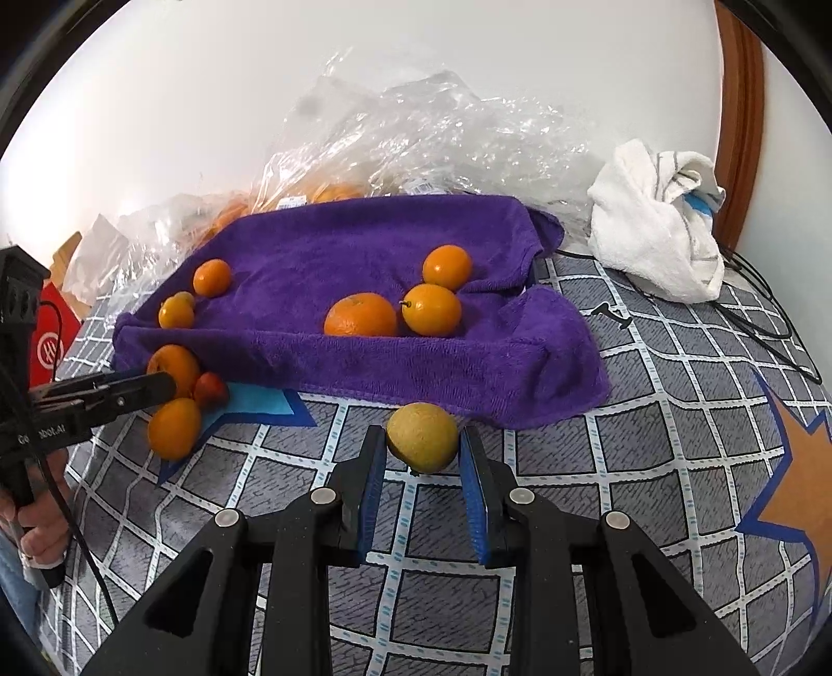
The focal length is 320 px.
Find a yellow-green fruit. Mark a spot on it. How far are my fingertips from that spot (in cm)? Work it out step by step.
Where the fingertips would meet: at (424, 442), depth ≈ 12.9 cm
Yellow-green fruit: at (423, 440), depth ≈ 10.9 cm
Forward = object depth − fingertip depth = 10.9 − 12.9 = -2.0 cm
Right of the fingertips ≈ -0.1 cm
Down from the fingertips ≈ -0.7 cm
Distance = √(forward² + right² + down²) = √((-2.0)² + (-0.1)² + (-0.7)²) = 2.1 cm
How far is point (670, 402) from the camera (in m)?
0.13
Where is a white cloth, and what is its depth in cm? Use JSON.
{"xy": [658, 219], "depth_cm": 17.2}
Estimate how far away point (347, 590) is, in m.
0.10
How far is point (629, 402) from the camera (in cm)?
14.1
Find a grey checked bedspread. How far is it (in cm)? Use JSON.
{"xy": [650, 442], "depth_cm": 12.2}
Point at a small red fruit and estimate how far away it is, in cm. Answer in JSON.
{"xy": [211, 389], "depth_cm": 16.3}
